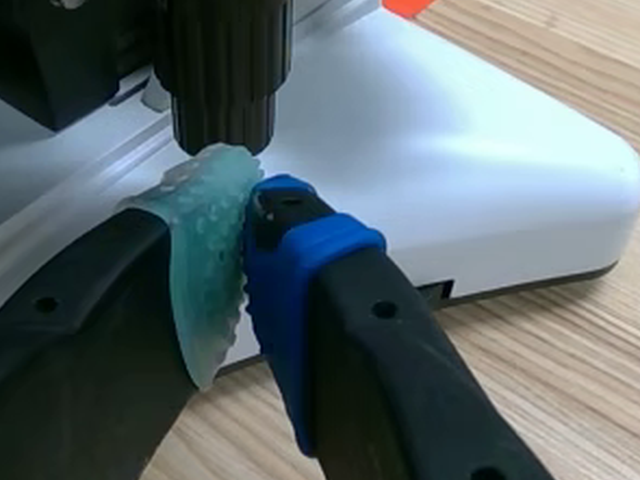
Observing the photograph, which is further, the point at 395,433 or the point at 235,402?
the point at 235,402

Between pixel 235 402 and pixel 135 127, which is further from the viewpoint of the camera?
pixel 235 402

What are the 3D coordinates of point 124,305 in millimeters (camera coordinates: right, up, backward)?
(-22, -7, -98)

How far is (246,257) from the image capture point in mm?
125

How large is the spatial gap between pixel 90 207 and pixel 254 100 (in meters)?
0.05

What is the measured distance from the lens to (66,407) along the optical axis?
8.7 centimetres

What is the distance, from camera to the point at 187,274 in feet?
0.38

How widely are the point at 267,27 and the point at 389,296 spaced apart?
7.7 cm

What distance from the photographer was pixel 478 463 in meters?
0.07

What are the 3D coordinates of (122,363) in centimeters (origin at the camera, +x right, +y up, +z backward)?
(-2.3, -1.4, -9.9)

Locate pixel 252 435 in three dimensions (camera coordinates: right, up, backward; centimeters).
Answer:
(-1.8, -5.1, -22.8)

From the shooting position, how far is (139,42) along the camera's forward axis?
0.20 meters

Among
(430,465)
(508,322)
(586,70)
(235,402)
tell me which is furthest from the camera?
(586,70)

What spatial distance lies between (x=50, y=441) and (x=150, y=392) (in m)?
0.03

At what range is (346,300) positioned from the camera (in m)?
0.10

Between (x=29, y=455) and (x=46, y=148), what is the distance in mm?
128

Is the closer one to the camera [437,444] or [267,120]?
[437,444]

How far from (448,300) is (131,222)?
0.505ft

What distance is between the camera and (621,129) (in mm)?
319

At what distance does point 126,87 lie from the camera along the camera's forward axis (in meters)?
0.21

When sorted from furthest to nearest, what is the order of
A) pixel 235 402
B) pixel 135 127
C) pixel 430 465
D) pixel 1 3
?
pixel 235 402, pixel 135 127, pixel 1 3, pixel 430 465

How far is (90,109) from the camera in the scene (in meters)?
0.20
